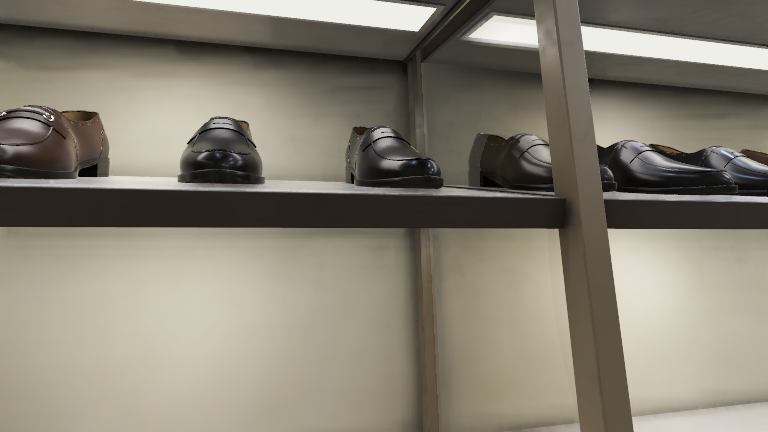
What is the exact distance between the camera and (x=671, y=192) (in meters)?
0.535

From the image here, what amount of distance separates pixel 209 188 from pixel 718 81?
43.86 inches

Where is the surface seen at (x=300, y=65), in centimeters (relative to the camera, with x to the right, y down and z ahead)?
(-16.2, -29.2, 77.6)

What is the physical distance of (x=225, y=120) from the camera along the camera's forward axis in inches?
19.15

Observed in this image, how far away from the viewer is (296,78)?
2.524 feet

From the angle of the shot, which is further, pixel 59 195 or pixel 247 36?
pixel 247 36

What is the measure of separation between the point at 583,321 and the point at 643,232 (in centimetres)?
69.7

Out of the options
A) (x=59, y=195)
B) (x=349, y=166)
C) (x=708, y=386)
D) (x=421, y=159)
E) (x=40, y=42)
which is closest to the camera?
(x=59, y=195)

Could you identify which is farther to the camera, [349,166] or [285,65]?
[285,65]

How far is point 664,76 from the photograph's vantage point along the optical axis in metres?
0.881

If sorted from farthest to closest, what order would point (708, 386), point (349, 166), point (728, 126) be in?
point (728, 126)
point (708, 386)
point (349, 166)

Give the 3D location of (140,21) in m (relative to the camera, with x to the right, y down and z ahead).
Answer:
(-0.394, -0.315, 0.648)

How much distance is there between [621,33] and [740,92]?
65.2 cm

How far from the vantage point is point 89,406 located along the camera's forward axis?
60.5 centimetres

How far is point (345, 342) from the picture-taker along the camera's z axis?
2.294ft

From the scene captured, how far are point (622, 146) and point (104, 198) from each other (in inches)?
26.24

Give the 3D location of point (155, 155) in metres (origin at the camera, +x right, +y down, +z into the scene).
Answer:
(-0.394, -0.104, 0.690)

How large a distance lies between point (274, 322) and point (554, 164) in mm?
524

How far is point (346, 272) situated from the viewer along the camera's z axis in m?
0.722

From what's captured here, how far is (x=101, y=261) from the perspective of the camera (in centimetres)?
64.4

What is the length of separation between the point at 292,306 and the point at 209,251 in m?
0.169

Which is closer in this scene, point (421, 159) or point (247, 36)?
point (421, 159)

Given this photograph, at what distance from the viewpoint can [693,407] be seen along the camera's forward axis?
818 millimetres
